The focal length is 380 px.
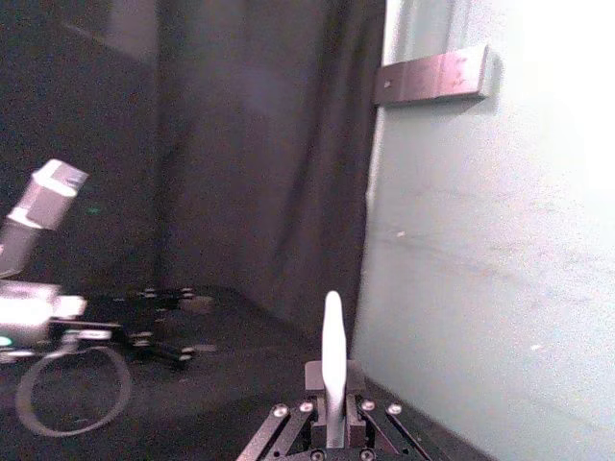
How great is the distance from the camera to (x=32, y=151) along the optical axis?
2.165 ft

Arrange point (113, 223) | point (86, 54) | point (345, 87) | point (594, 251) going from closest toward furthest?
point (594, 251) → point (86, 54) → point (113, 223) → point (345, 87)

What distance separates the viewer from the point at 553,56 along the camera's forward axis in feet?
2.040

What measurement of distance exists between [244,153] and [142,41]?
28.1 centimetres

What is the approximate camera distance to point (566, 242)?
0.608 meters

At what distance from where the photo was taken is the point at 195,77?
75.1cm

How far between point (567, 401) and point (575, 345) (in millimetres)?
95

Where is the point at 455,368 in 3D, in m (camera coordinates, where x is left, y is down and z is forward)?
(-0.298, 0.275, 0.753)

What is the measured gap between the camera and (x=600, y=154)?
0.573 meters

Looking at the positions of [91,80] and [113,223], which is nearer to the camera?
[91,80]

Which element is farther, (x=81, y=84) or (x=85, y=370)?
(x=81, y=84)

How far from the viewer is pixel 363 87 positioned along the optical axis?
0.869 meters

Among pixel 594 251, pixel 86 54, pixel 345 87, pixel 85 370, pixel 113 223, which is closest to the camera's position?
pixel 85 370

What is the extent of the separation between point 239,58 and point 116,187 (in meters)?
0.361

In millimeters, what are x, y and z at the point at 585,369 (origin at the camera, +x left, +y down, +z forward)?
(-436, 216, 587)

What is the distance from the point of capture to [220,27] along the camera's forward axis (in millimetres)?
747

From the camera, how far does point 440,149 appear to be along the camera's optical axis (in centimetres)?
78.1

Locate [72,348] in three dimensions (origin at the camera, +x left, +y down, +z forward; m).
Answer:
(0.217, 0.108, 0.346)

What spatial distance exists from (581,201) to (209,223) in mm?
698

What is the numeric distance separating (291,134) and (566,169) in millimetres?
532

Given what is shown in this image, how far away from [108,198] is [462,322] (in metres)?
0.736

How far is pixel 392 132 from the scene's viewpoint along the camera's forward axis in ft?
2.881

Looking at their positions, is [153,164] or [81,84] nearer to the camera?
[81,84]
